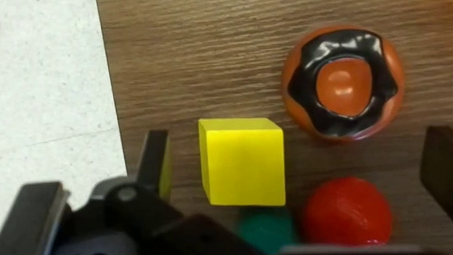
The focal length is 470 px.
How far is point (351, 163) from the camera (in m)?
0.25
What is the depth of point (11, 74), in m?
1.04
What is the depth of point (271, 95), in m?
0.25
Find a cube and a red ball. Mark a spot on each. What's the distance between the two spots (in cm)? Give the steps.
Cube: pixel (241, 142), depth ≈ 23.3 cm
Red ball: pixel (345, 217), depth ≈ 22.2 cm
Difference in the image plane ≈ 6.0 cm
Depth difference = 23.3 − 22.2 = 1.1 cm
Total distance = √(difference in the image plane² + depth difference²) = √(6.0² + 1.1²) = 6.1 cm
